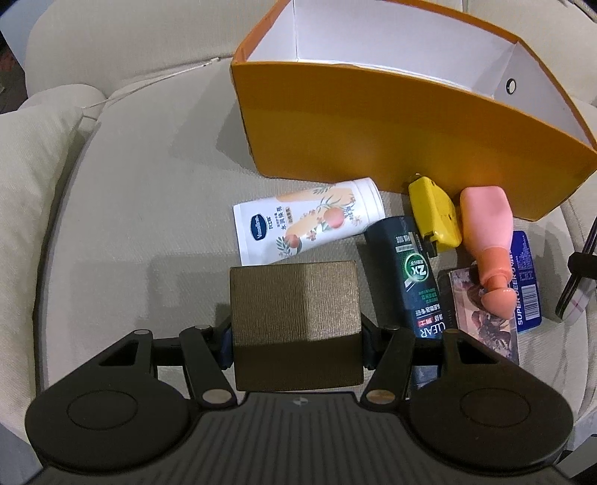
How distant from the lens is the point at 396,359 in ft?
0.257

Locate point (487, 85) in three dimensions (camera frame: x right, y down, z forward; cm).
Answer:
(26.4, -22.7, 27.2)

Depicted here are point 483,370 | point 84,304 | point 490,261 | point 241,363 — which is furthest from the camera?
point 84,304

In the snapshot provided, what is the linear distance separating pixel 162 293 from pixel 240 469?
0.203 metres

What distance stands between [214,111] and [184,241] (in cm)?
16.9

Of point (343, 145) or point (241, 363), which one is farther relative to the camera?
point (343, 145)

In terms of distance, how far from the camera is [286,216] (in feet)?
0.675

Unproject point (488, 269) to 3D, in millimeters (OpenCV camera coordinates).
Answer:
(125, 14, 152)

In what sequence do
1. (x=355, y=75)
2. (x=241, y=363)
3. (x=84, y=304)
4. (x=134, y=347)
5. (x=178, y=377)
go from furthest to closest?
(x=84, y=304), (x=178, y=377), (x=355, y=75), (x=241, y=363), (x=134, y=347)

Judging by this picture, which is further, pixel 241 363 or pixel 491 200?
pixel 491 200

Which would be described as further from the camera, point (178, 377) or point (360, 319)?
point (178, 377)

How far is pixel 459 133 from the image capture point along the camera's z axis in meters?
0.148

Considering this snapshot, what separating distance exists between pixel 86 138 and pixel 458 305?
552 millimetres

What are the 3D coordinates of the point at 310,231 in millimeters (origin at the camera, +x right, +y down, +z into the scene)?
(8, -12, 198)

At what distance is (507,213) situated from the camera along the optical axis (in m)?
0.161

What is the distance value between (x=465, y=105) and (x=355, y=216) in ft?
0.358

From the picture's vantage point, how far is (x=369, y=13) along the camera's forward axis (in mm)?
231

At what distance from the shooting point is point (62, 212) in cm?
27.1

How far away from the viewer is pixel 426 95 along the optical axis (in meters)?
0.131

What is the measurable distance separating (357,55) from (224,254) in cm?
30.0

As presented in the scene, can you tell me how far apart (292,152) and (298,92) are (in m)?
0.058

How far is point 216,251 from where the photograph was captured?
22.1 cm

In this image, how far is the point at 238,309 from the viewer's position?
11.5cm
